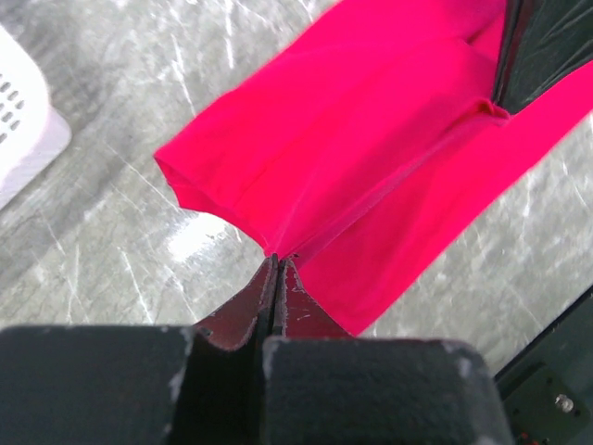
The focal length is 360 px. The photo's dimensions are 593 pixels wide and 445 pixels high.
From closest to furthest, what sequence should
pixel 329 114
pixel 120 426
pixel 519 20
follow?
pixel 120 426
pixel 519 20
pixel 329 114

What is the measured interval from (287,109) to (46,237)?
0.236 m

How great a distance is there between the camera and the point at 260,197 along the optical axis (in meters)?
0.293

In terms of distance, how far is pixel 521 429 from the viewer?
32.5 cm

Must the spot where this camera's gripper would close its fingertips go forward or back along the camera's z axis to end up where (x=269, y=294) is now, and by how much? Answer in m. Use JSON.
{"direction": "back", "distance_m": 0.046}

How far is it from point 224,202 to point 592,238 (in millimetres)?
334

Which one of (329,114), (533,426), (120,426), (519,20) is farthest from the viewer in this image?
(533,426)

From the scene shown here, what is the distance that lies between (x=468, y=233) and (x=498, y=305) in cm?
7.3

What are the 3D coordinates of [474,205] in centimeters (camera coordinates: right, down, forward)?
(15.9, -1.7, 31.8)

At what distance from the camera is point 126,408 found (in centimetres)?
3.0

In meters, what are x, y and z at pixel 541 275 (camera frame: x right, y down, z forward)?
(0.226, 0.047, 0.329)

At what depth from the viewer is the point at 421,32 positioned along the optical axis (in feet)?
0.987

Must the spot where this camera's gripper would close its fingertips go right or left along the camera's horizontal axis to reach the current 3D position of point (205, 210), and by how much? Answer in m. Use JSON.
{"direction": "left", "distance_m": 0.072}

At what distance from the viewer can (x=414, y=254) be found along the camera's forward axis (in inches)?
12.52

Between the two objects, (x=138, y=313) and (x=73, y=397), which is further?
(x=138, y=313)

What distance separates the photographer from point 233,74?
0.312 meters

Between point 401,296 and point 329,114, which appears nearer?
point 329,114

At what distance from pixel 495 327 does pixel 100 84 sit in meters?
0.412

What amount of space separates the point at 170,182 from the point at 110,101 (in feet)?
0.284

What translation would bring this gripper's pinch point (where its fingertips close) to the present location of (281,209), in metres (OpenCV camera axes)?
(-0.005, -0.029, 0.137)

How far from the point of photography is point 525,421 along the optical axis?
1.066 ft

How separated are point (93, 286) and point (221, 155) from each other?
0.162m

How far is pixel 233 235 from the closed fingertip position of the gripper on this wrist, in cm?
17.6

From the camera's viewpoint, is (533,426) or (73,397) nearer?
(73,397)

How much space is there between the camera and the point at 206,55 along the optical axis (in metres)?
0.311

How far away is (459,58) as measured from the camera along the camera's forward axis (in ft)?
0.978

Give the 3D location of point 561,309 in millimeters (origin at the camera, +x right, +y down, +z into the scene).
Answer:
(247, 78, 331)
